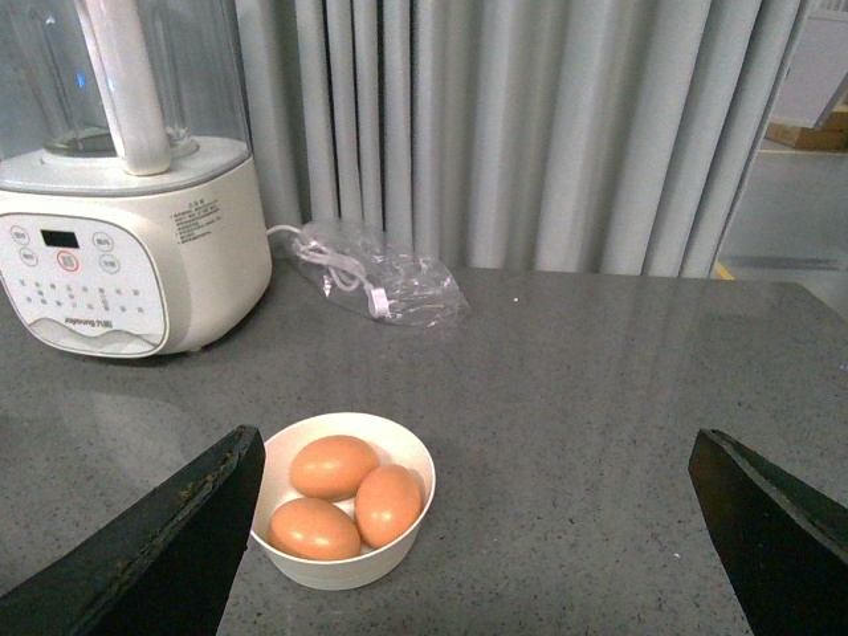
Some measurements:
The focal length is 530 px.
**Question:** Before grasping the neighbour egg located at (308, 529), what lateral and vertical alignment move is needed?
**Answer:** 2.9 inches left / 7.1 inches down

**Question:** What's the straight-line gap from fingertip to the white appliance located at (137, 255)?
**Answer:** 16.1 inches

